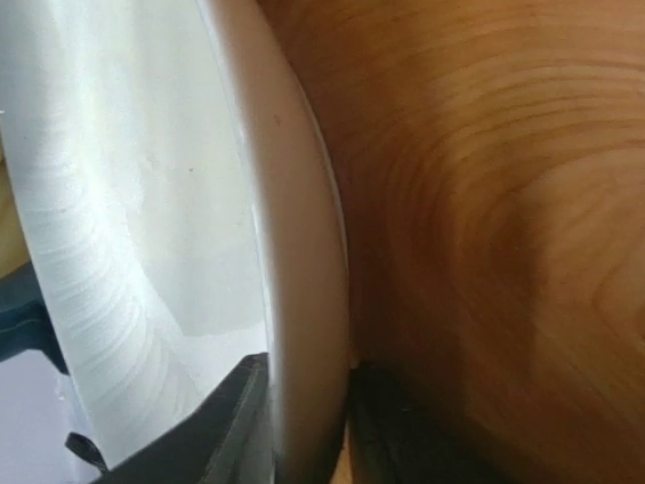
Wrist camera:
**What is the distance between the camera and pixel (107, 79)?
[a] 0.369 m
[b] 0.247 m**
b

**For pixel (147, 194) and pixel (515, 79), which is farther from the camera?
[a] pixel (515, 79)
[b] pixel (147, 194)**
b

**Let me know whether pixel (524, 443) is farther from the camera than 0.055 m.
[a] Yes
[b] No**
a

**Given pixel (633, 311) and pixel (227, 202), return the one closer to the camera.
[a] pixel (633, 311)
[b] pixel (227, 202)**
a

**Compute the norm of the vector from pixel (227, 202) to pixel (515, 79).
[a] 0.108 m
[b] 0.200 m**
a

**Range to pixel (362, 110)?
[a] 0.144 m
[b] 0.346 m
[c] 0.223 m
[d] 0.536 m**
a

